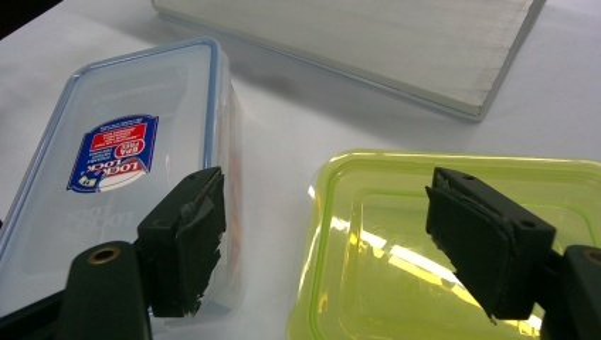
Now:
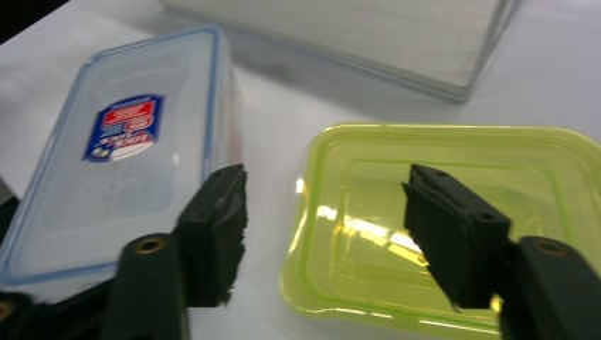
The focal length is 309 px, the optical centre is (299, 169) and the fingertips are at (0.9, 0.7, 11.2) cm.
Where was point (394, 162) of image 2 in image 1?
[411, 193]
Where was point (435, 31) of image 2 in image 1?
[447, 45]
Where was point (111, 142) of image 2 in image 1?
[99, 169]
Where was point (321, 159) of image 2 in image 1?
[330, 189]
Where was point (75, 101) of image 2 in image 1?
[60, 121]
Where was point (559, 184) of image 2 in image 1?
[593, 222]
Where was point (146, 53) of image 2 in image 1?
[139, 67]
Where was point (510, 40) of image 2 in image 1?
[526, 55]
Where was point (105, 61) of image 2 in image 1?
[94, 75]
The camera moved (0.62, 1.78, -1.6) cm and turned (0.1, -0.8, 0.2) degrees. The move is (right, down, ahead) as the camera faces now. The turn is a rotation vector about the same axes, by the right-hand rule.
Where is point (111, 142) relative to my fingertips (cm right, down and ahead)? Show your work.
Match in image 1: (99, 169)
Lens distortion: small
Corrected for the turn = (99, 169) rotated by (-0.1, 0.8, -0.2) degrees = (105, 170)
Parallax in y = 170 - 142 = 28 px
Pixels from centre = 170 - 169 = 1 px
Depth = (focal length * move down - pixels from centre * move ahead) / parallax = (309 * 1.78 - 1 * (-1.6)) / 28 = (550.02 - (-1.6)) / 28 = 551.62 / 28 = 19.7 cm
Right of the camera = (x - centre x) * depth / focal length = (111 - 299) * 19.7 / 309 = -12.0 cm
Down from the camera = (y - centre y) * depth / focal length = (142 - 169) * 19.7 / 309 = -1.7 cm
Offset = (right, down, depth) - fingertips = (-12.0, -1.7, 19.7) - (0.9, 0.7, 11.2) = (-12.9, -2.4, 8.5) cm
Between the fingers? no
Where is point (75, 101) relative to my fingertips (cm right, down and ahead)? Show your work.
Match in image 1: (60, 121)
Lens distortion: small
Corrected for the turn = (60, 121) rotated by (-0.1, 0.8, -0.2) degrees = (67, 123)
Parallax in y = 123 - 101 = 22 px
Pixels from centre = 123 - 169 = -46 px
Depth = (focal length * move down - pixels from centre * move ahead) / parallax = (309 * 1.78 - (-46) * (-1.6)) / 22 = (550.02 - 73.6) / 22 = 476.42 / 22 = 21.7 cm
Right of the camera = (x - centre x) * depth / focal length = (75 - 299) * 21.7 / 309 = -15.7 cm
Down from the camera = (y - centre y) * depth / focal length = (101 - 169) * 21.7 / 309 = -4.8 cm
Offset = (right, down, depth) - fingertips = (-15.7, -4.8, 21.7) - (0.9, 0.7, 11.2) = (-16.6, -5.5, 10.5) cm
Between the fingers? no
